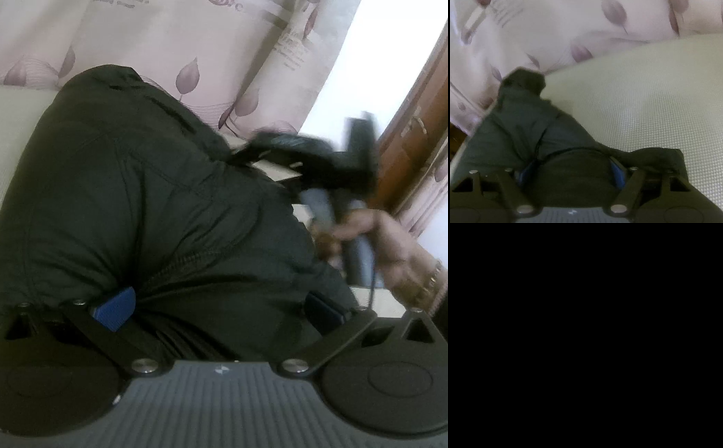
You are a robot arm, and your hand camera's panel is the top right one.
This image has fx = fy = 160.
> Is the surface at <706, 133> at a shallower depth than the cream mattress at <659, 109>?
yes
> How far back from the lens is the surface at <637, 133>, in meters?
Looks like 0.189 meters.
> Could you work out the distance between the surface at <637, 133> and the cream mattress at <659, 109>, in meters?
Just about 0.047 meters.
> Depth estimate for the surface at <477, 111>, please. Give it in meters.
Its depth is about 0.701 meters.
